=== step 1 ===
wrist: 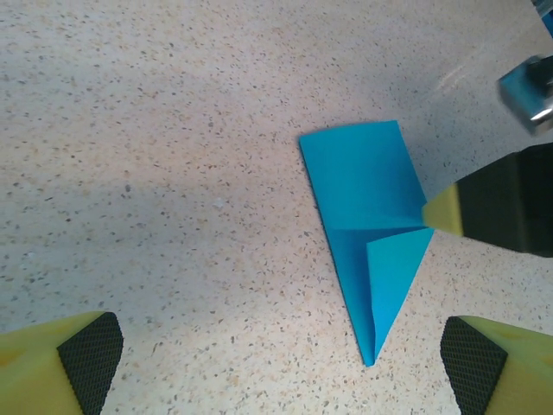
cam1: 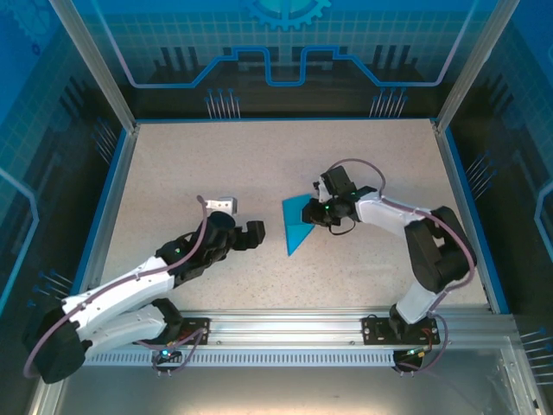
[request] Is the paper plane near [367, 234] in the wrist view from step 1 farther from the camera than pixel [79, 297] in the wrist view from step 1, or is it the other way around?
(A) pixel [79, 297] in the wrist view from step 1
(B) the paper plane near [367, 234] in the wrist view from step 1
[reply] B
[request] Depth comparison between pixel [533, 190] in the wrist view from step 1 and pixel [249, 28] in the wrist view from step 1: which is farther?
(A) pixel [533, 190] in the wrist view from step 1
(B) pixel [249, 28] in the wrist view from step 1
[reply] B
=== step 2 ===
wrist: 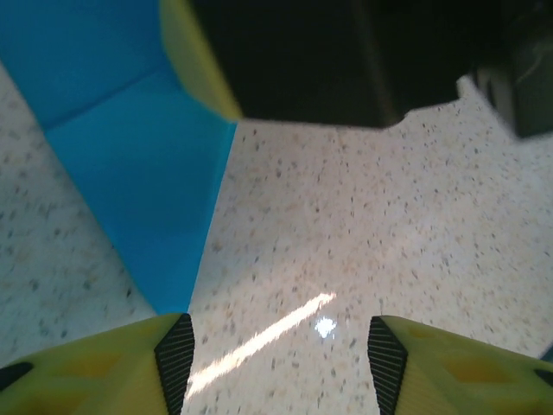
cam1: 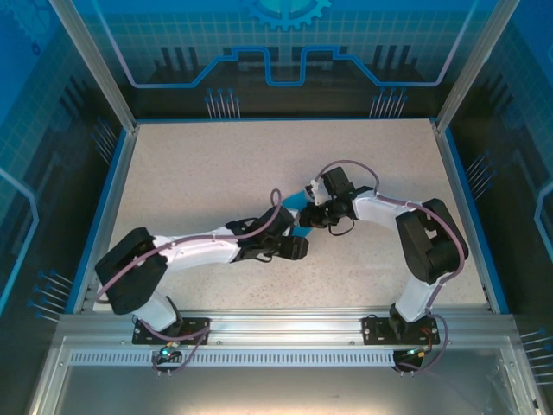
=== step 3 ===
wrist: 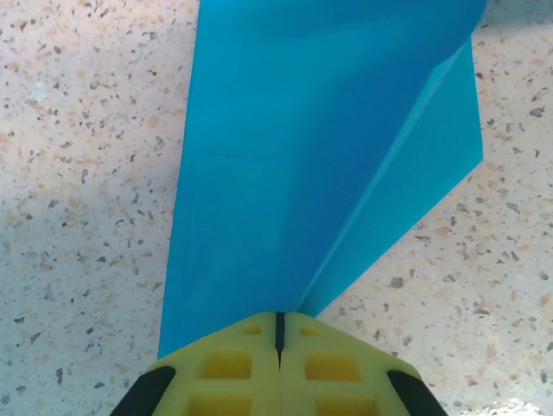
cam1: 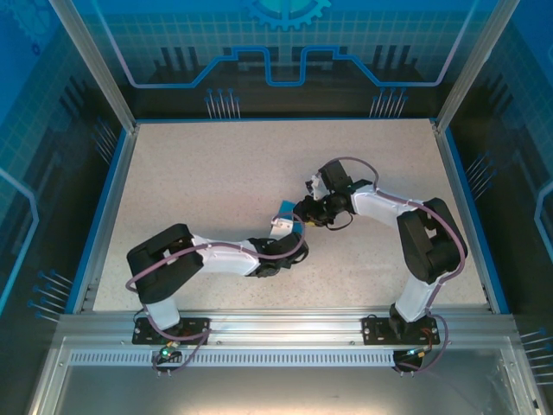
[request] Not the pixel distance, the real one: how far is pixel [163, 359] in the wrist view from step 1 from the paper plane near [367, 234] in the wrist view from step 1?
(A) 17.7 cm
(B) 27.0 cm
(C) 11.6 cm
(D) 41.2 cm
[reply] A
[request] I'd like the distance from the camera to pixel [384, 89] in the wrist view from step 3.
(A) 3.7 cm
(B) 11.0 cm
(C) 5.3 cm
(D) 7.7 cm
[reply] B
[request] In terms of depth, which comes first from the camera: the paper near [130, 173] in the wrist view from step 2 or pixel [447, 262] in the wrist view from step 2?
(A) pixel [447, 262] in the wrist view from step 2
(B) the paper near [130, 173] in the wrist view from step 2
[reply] B
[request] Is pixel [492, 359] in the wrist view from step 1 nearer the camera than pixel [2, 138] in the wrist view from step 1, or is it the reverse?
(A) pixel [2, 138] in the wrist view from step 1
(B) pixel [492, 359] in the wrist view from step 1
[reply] B
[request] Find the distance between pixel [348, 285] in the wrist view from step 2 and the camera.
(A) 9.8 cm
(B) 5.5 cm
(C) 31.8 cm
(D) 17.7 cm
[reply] D
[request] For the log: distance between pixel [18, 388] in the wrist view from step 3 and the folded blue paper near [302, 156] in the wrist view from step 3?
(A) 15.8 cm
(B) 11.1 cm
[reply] B
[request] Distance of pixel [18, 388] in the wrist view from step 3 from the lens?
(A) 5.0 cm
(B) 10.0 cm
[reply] B
